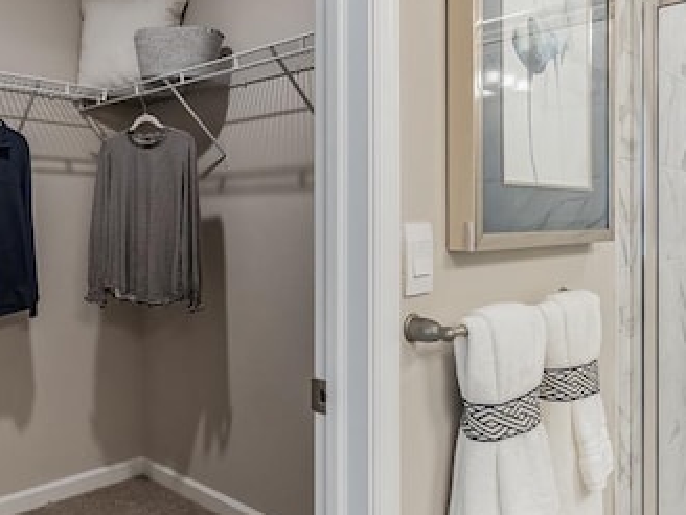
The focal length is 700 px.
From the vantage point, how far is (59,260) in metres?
2.88

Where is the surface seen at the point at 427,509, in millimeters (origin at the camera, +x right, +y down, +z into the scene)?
(147, 446, 1267)

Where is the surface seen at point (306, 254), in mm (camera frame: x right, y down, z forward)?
(-134, -13, 2459)

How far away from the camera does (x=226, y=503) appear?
2778mm

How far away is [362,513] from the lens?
1150mm

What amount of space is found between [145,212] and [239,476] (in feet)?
3.59

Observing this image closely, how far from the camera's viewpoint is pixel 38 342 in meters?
2.86

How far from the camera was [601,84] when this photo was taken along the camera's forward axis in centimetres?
177

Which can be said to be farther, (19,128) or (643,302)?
(19,128)

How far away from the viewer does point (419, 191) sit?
122 cm

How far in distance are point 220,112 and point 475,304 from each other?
172cm

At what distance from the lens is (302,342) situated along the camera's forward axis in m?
2.52

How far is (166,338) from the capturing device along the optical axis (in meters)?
3.08

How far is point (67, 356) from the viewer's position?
295 cm

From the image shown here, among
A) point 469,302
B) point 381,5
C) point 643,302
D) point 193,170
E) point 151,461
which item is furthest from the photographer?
point 151,461

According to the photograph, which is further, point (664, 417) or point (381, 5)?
point (664, 417)

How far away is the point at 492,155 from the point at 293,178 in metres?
1.25

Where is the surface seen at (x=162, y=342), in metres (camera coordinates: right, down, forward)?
(-0.82, 0.38, 3.11)

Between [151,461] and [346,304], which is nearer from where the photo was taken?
[346,304]

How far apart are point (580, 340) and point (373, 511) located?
610 mm

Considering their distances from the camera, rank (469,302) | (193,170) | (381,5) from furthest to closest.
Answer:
(193,170)
(469,302)
(381,5)

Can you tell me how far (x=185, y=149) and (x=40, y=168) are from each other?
0.71 meters

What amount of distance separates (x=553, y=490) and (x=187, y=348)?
1949 millimetres
